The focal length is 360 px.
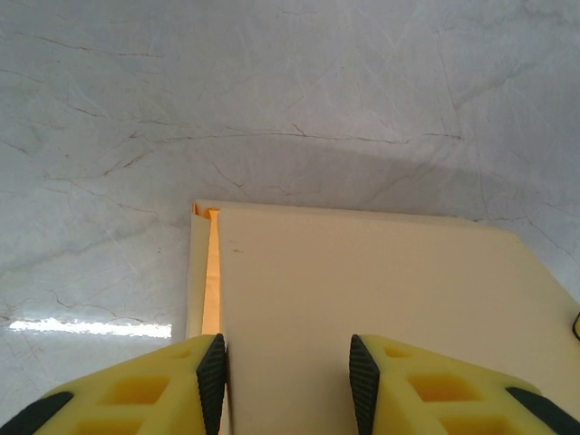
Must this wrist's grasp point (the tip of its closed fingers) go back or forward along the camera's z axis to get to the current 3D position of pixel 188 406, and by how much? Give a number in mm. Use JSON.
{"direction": "back", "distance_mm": 31}

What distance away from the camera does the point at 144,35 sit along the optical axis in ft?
0.459

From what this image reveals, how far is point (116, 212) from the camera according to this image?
149mm

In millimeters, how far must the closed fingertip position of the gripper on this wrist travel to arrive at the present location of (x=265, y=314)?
12

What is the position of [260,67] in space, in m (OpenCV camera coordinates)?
(-0.011, -0.067, 0.158)

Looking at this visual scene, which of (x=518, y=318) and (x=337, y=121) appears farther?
(x=337, y=121)

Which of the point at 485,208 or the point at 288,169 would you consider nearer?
the point at 288,169

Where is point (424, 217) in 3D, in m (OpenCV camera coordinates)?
(0.078, 0.000, 0.199)

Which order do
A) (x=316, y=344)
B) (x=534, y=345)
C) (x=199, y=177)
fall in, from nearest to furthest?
1. (x=316, y=344)
2. (x=534, y=345)
3. (x=199, y=177)

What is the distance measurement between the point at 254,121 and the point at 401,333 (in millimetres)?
107

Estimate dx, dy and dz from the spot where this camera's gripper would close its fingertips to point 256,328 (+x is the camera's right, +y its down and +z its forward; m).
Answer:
(-0.008, -0.006, 0.002)

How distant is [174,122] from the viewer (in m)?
0.150

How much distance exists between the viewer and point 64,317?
0.491ft

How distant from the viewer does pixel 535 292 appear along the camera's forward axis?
0.140 meters

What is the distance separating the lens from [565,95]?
225 millimetres

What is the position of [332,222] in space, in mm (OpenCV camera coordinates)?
(18, 1, 138)

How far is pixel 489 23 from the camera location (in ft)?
0.639

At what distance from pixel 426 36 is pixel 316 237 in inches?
5.14

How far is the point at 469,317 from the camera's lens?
121 millimetres

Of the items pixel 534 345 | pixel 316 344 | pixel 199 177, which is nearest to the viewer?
pixel 316 344

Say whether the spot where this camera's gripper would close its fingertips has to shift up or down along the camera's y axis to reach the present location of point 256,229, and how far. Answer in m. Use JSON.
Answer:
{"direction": "up", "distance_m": 0.031}

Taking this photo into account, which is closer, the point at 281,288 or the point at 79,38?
the point at 281,288

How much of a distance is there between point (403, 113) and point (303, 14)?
0.234 feet

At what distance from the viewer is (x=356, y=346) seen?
0.280ft

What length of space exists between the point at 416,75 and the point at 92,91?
0.504 ft

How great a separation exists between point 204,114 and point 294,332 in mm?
102

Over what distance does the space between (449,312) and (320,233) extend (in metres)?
0.051
